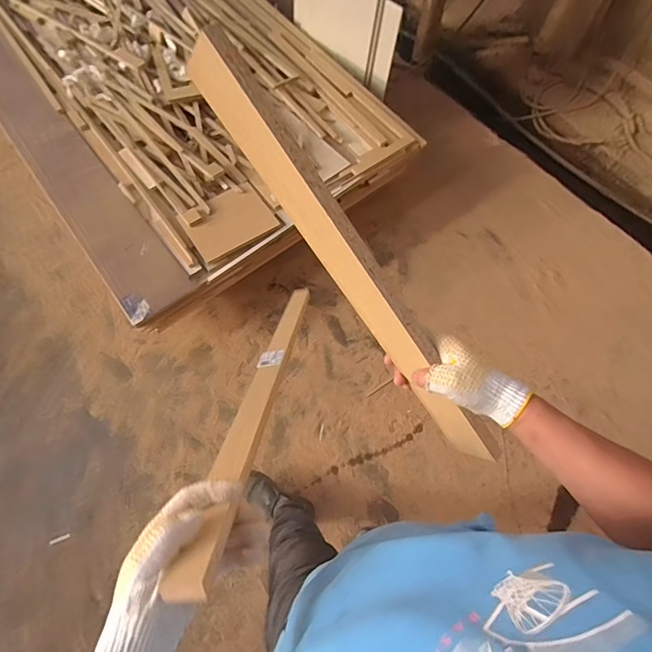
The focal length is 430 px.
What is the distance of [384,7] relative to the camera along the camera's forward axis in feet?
4.99

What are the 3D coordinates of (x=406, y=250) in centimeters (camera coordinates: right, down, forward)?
(32.6, -30.5, 172.8)

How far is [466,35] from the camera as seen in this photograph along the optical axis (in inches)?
78.47

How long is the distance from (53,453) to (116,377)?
0.32 meters

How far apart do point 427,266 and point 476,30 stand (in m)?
1.18

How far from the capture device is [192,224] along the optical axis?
146.6cm

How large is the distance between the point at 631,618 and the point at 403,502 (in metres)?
1.28

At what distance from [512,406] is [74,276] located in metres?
1.72

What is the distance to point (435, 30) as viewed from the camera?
2.07 metres

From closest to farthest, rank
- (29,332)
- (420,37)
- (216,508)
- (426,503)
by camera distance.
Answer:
(216,508)
(426,503)
(29,332)
(420,37)

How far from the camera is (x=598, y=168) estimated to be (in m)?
2.05

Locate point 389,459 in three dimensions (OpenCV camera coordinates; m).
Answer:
(0.216, 0.458, 1.471)

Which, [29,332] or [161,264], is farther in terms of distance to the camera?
[29,332]

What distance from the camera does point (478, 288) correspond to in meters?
1.70

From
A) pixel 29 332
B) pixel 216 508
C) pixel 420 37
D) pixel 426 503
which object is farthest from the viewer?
pixel 420 37

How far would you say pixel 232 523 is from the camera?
0.42 m

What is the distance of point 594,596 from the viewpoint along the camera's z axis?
0.25 metres

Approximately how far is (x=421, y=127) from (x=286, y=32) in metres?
0.69

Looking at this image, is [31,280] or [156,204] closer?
[156,204]

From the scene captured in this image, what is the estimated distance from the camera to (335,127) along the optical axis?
167.3cm

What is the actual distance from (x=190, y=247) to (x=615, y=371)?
158.6 cm

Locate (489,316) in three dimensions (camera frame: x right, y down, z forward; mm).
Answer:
(635, -36, 1674)

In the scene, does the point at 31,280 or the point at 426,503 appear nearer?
the point at 426,503
